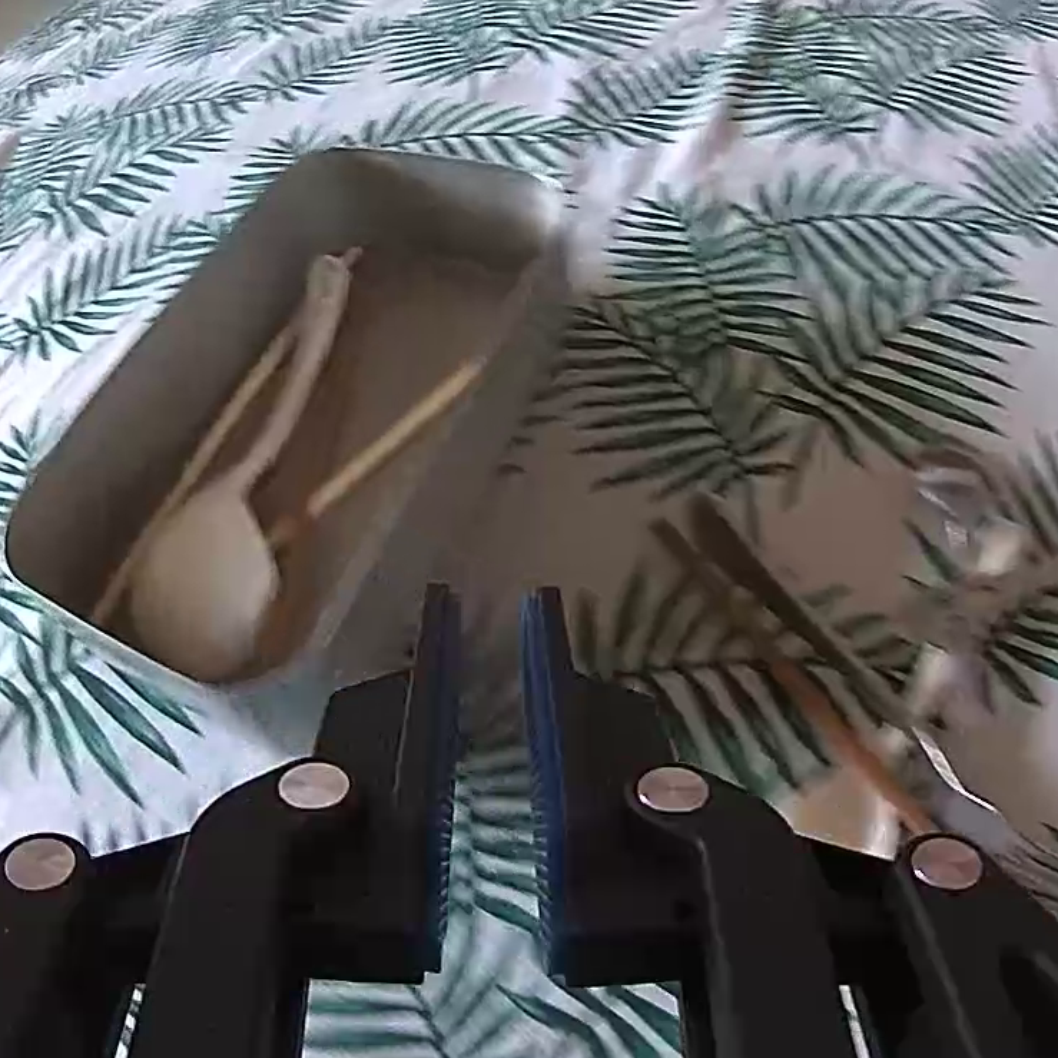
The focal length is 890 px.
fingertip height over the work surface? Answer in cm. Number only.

12.0

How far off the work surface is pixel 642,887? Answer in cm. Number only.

15.8

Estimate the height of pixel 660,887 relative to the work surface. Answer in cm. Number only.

15.7

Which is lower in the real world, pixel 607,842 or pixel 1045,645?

pixel 1045,645

